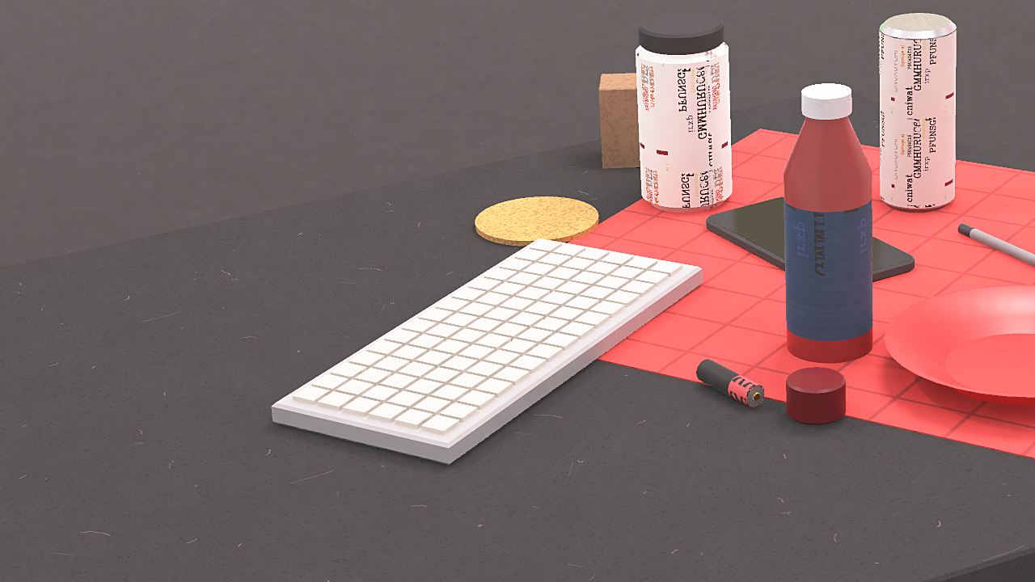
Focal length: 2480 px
Question: Calculate the distance from the spot at pixel (864, 217) to the jar at pixel (684, 111).
Answer: About 28 centimeters

Question: How far is the spot at pixel (341, 52) from where the picture was taken?
Answer: About 533 centimeters

Question: What is the Euclidean distance between the cylinder at pixel (816, 395) and the bottle at pixel (828, 233)?
Answer: About 11 centimeters

Question: Tell me how far into the scene the spot at pixel (438, 344) sits, measured from the camera.
Answer: About 156 centimeters

Question: Which is at a greater distance from the camera, the battery at pixel (730, 383) or the jar at pixel (684, 111)?
Answer: The jar

Question: What distance separates the spot at pixel (604, 202) from the camera?
Answer: About 182 centimeters

Question: Work out how far the bottle at pixel (828, 233) is from the camera's viewpoint.
Answer: About 150 centimeters

